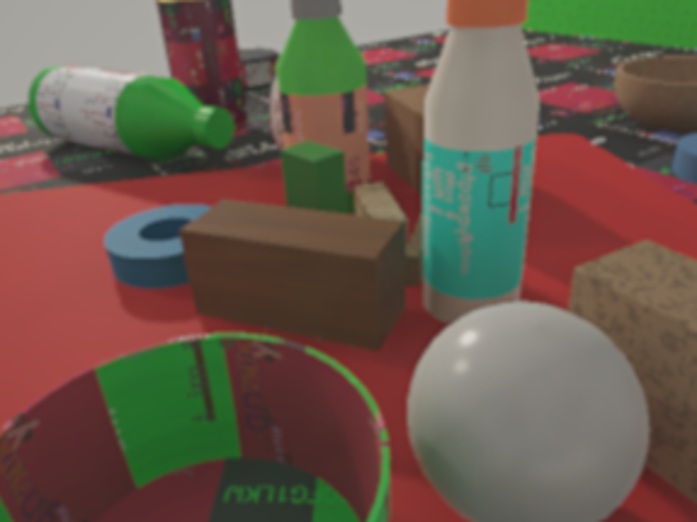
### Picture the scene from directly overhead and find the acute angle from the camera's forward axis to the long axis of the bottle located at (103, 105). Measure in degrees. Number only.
54

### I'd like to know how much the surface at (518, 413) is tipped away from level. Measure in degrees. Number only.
49

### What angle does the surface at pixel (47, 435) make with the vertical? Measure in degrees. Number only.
1

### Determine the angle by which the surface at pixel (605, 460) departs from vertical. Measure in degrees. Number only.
20

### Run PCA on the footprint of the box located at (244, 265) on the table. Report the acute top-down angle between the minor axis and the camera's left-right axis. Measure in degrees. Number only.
66

